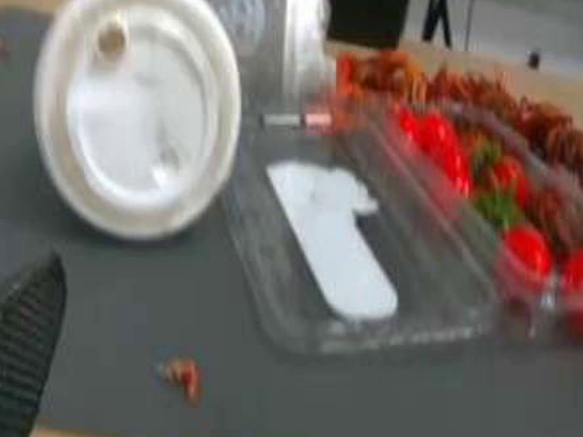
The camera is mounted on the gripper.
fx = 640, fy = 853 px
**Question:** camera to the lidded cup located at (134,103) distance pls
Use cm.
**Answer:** 26.8 centimeters.

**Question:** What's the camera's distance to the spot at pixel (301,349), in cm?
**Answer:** 25.5 centimeters.

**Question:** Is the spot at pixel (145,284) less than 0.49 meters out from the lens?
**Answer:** Yes.

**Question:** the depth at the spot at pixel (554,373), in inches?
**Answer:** 10.8 inches.

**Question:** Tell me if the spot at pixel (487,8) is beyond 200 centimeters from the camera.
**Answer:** Yes.

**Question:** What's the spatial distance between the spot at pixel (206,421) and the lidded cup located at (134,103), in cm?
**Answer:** 10.9 centimeters.

